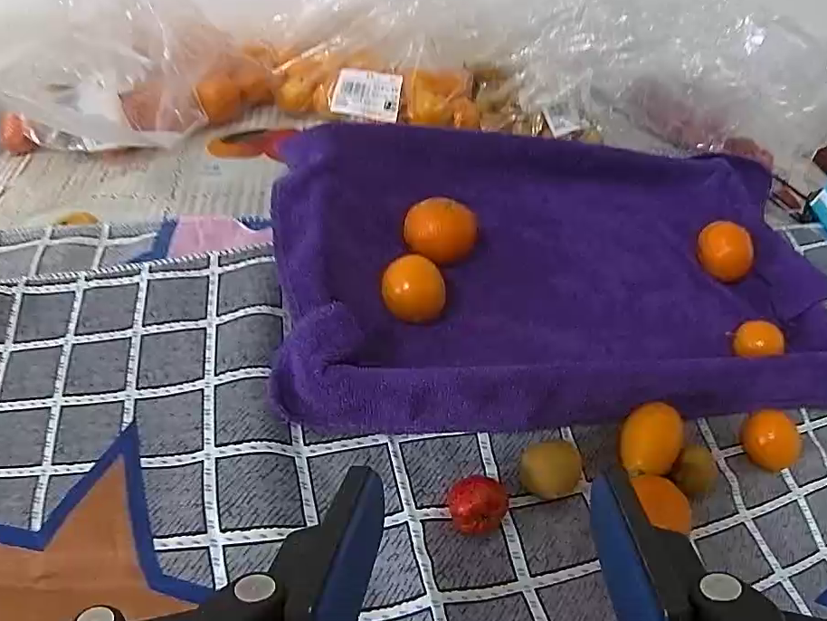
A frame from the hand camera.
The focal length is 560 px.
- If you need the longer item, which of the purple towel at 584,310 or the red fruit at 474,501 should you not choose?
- the red fruit
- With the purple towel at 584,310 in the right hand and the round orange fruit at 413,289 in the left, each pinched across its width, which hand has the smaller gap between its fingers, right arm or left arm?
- left arm
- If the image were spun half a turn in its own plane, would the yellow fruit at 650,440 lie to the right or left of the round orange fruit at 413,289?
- left
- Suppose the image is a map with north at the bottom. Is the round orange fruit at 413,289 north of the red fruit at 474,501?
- no
